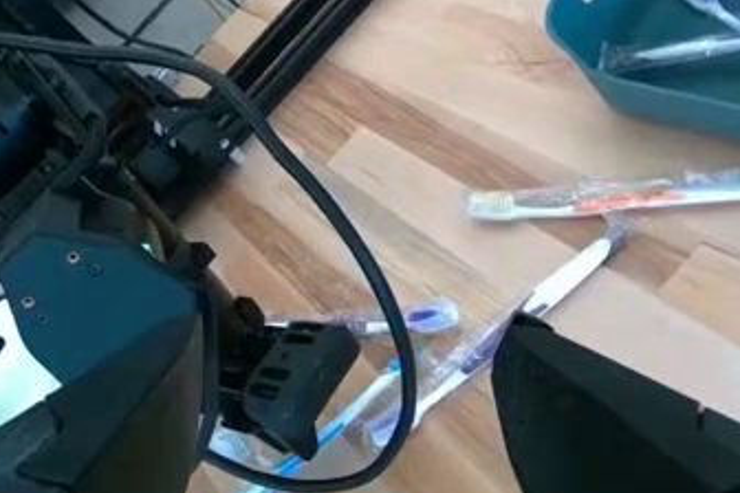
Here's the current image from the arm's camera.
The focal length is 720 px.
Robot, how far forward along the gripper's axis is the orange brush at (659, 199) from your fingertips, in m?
About 0.28 meters
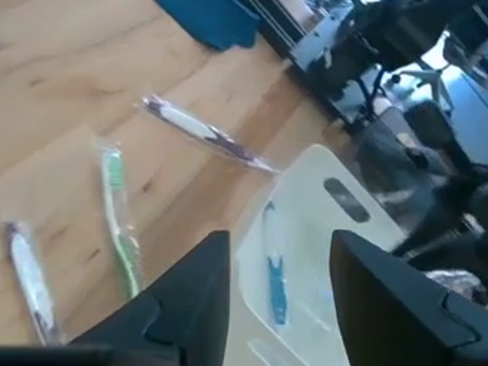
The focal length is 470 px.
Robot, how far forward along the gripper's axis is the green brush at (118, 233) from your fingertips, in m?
About 0.20 meters
